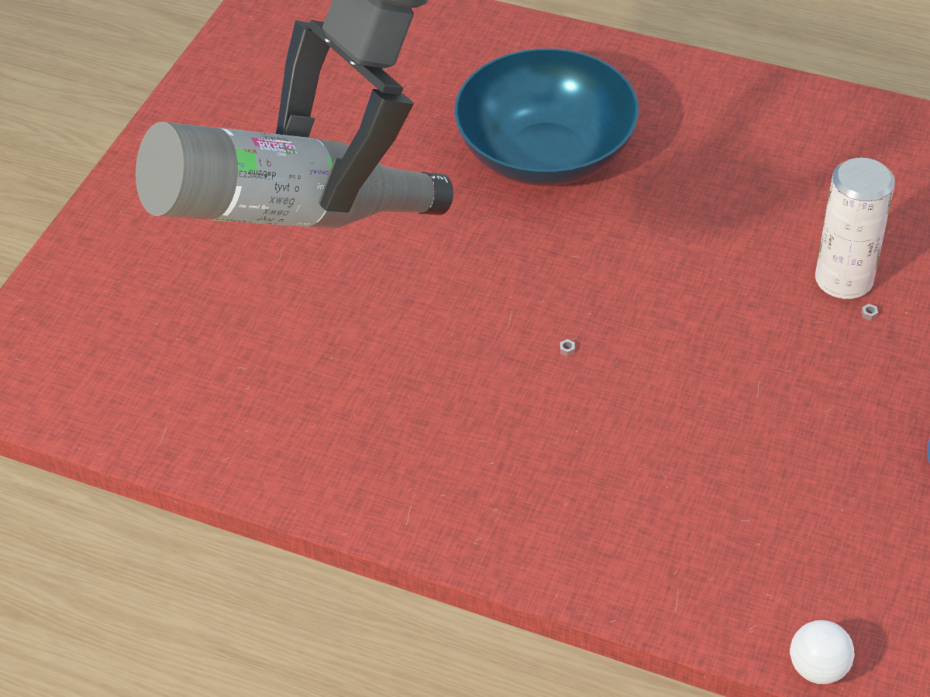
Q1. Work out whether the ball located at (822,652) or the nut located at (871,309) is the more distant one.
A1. Seen from the camera, of the ball located at (822,652) and the nut located at (871,309) the further one is the nut.

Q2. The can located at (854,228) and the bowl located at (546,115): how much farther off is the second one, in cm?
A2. The difference in camera distance, the bowl located at (546,115) minus the can located at (854,228), is 24 cm.

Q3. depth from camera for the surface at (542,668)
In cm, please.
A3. The depth at the surface at (542,668) is 241 cm.

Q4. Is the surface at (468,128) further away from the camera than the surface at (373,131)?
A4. Yes

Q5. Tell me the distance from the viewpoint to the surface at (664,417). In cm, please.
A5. Measured from the camera, the surface at (664,417) is 151 cm away.

